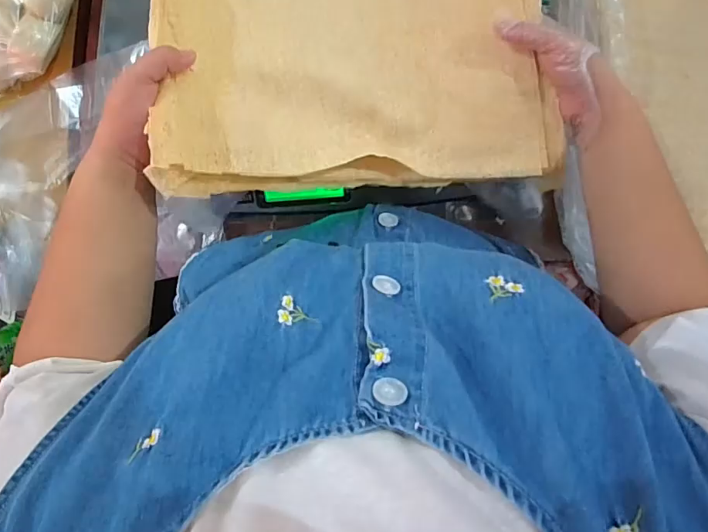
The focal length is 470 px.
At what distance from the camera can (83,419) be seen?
22.1 centimetres

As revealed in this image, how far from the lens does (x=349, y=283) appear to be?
0.974 ft

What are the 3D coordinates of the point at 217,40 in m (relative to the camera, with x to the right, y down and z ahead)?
(-0.110, -0.190, 0.354)

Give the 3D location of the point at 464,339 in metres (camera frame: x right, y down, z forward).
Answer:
(0.061, 0.041, 0.254)

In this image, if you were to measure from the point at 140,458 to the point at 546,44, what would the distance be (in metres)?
0.398

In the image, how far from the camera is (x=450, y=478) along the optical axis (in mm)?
194

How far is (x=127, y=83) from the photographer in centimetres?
30.2

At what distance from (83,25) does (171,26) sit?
1.046 feet

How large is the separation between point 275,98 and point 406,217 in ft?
0.522

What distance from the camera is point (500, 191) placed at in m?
0.500

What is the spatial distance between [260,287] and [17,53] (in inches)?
19.20

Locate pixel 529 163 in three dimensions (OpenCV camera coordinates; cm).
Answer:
(15.7, -8.6, 39.1)

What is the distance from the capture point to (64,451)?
197 mm

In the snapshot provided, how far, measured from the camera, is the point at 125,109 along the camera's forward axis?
31.0 cm

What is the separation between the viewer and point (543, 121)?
38.2 centimetres

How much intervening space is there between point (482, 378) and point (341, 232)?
22.7 centimetres

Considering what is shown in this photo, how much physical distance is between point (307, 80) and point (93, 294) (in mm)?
250

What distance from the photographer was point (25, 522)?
158 millimetres
